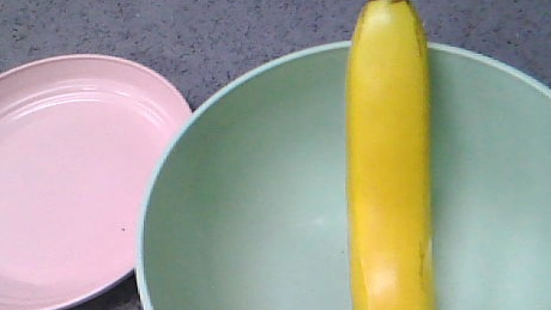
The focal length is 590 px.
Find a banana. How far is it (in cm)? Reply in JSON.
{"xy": [387, 67], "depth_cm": 25.8}
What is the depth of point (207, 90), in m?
0.420
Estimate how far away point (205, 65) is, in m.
0.433
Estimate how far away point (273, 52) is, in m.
0.430
